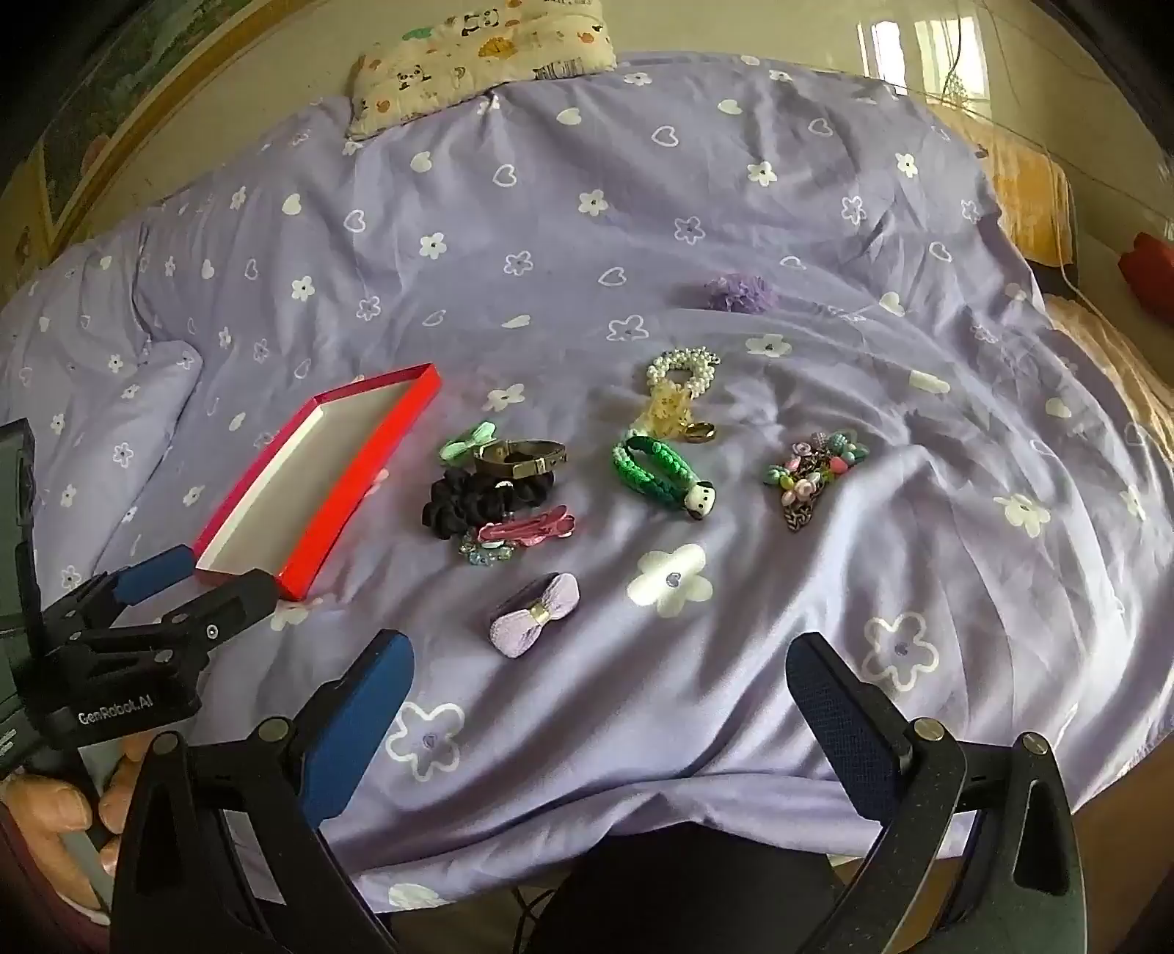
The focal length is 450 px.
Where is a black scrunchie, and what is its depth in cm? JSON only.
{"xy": [467, 501], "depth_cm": 28.7}
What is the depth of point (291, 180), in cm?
46.6
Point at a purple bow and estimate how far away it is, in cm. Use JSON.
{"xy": [515, 630], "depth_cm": 20.0}
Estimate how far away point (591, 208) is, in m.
0.547
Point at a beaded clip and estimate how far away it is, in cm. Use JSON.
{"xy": [821, 459], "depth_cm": 26.3}
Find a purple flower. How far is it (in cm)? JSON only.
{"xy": [731, 293], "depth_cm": 42.3}
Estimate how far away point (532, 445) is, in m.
0.324
